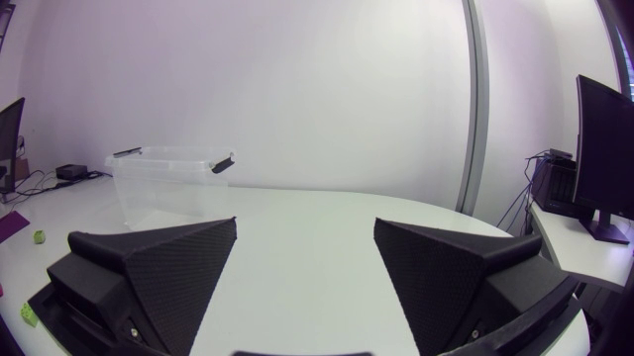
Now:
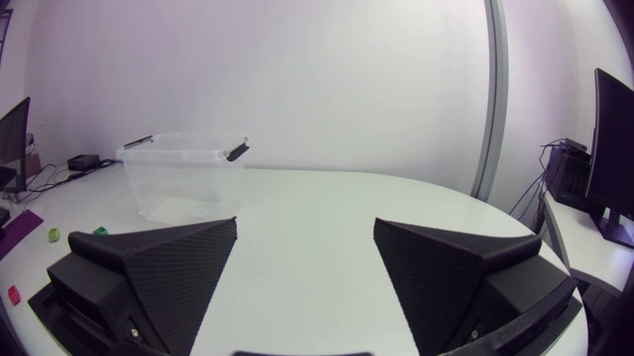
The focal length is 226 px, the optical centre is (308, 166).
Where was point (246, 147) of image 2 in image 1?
[231, 162]
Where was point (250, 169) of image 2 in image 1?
[234, 187]
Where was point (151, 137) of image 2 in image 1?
[139, 149]
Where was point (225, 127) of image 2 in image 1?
[211, 144]
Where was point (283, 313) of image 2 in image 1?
[267, 323]
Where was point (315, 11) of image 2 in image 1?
[302, 32]
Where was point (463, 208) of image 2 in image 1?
[449, 221]
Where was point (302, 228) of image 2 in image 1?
[286, 243]
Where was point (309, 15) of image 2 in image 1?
[297, 36]
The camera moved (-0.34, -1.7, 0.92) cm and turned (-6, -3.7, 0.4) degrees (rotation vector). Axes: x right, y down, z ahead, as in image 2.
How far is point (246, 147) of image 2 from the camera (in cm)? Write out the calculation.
Same point in image 1: (231, 162)
Lens distortion: small
Without the rotation = (231, 162) rotated by (6, 3.7, -0.4) degrees = (246, 139)
Disparity in y = 139 − 147 = -8 px, too small to triangulate
Depth ≈ 45.9 cm
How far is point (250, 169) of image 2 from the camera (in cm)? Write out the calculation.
Same point in image 1: (234, 187)
Lens distortion: small
Without the rotation = (234, 187) rotated by (6, 3.7, -0.4) degrees = (250, 164)
Disparity in y = 164 − 169 = -5 px, too small to triangulate
Depth ≈ 79.2 cm
